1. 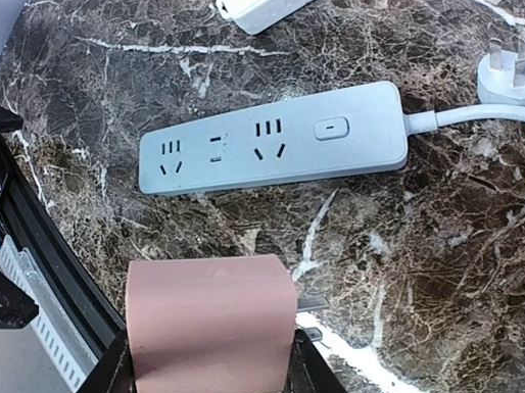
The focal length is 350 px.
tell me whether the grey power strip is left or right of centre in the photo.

right

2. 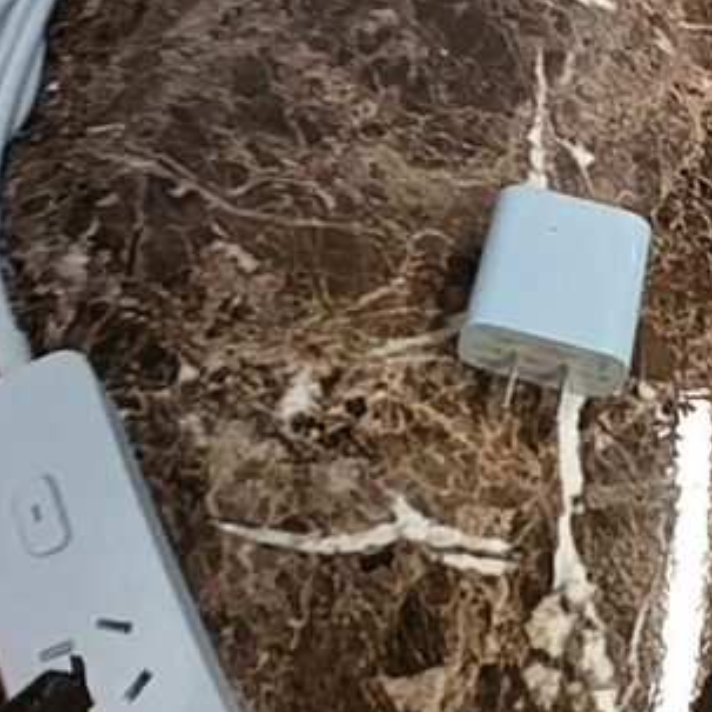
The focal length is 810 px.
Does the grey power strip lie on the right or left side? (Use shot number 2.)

left

